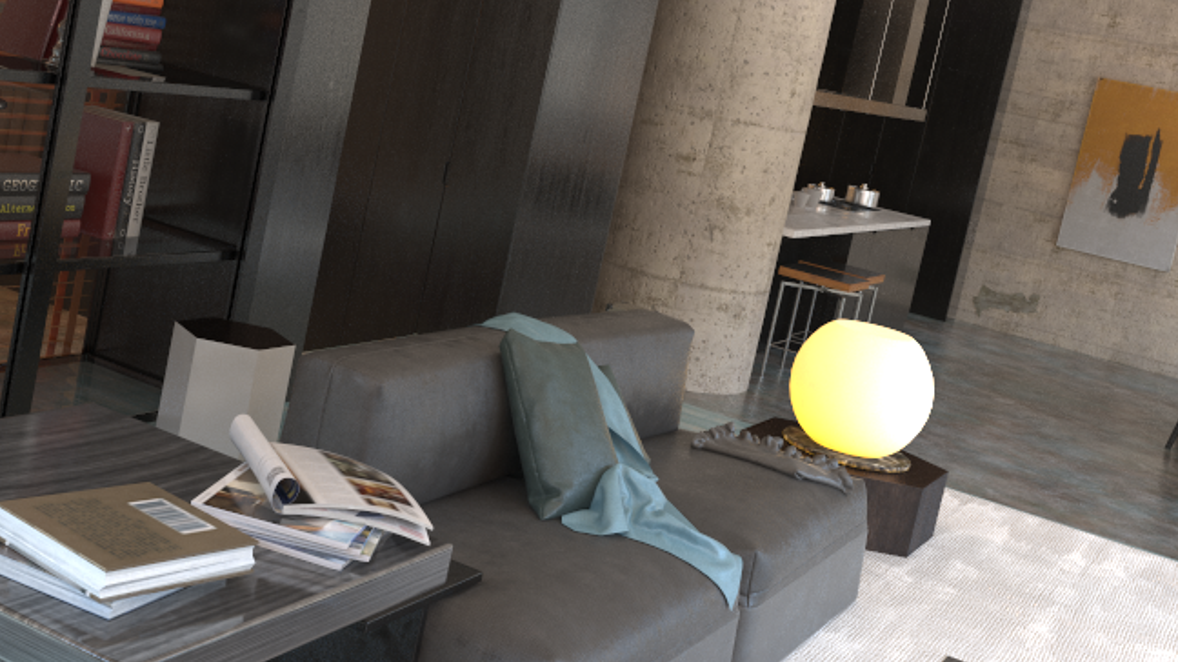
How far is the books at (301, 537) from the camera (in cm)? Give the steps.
Edge pixels: (216, 515), (376, 544)
Real span ≈ 26.3 cm
Apparent span = √((376 - 216)² + (544 - 515)²) = 163 px
Focal length ≈ 1610 px
Depth = focal length · real span / apparent span = 1610 · 26.3 / 163 = 259.8 cm
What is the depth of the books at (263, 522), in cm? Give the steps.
Edge pixels: (214, 483), (357, 552)
Real span ≈ 25.5 cm
Apparent span = √((357 - 214)² + (552 - 483)²) = 159 px
Depth = focal length · real span / apparent span = 1610 · 25.5 / 159 = 258.2 cm
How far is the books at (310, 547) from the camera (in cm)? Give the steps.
Edge pixels: (246, 532), (386, 532)
Real span ≈ 22.7 cm
Apparent span = 386 - 246 = 140 px
Depth = focal length · real span / apparent span = 1610 · 22.7 / 140 = 261.1 cm
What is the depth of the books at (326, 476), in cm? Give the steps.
Edge pixels: (232, 441), (431, 525)
Real span ≈ 35.6 cm
Apparent span = √((431 - 232)² + (525 - 441)²) = 216 px
Depth = focal length · real span / apparent span = 1610 · 35.6 / 216 = 265.4 cm
